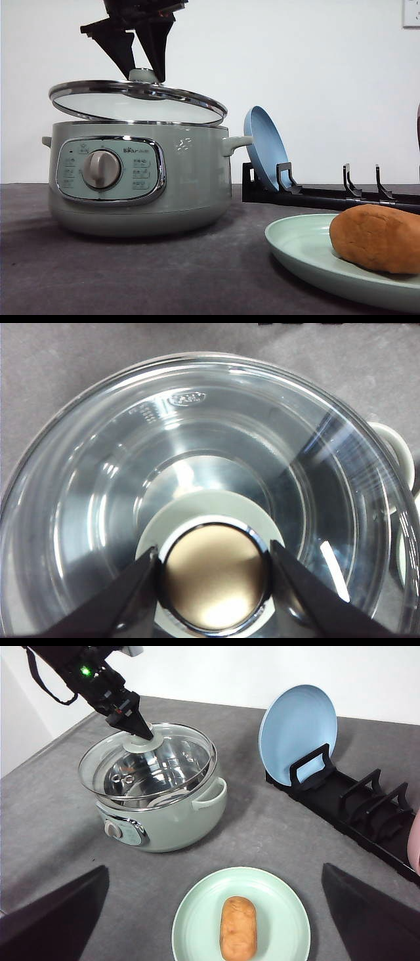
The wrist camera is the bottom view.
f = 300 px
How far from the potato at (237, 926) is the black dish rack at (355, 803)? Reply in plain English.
My estimate is 13.1 in.
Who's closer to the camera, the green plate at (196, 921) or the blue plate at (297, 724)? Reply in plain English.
The green plate sits closer.
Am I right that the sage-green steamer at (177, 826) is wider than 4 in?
yes
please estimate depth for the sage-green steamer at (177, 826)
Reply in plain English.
Its depth is about 20.1 in.
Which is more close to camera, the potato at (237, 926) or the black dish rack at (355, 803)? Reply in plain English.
The potato is the nearer one.
